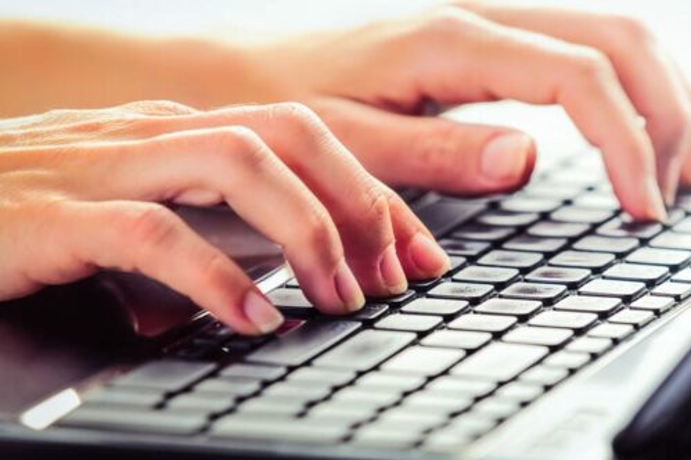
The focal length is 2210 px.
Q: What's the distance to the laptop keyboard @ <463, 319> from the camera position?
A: 60.6 cm.
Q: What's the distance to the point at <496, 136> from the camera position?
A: 74.3 cm.
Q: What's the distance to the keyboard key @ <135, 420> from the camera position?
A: 54.3 cm.
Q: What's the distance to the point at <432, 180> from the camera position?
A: 75.0 cm.
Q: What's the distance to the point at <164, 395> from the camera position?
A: 56.0 cm.
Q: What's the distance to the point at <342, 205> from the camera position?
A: 64.5 cm.
